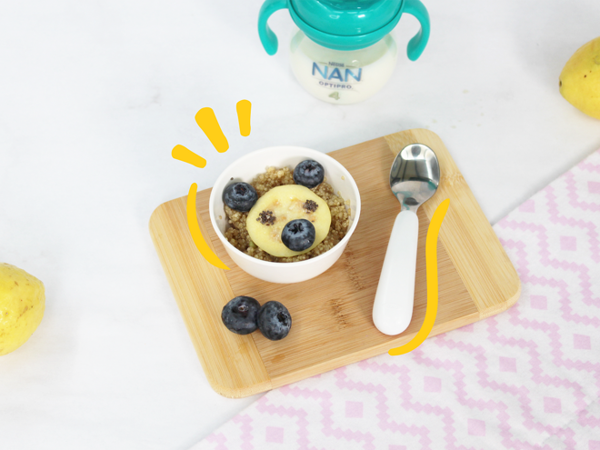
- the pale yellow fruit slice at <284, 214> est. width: 5 centimetres
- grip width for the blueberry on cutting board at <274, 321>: 2 centimetres
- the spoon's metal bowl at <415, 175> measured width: 3 centimetres
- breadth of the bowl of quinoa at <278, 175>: 8 centimetres
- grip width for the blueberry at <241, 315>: 2 centimetres
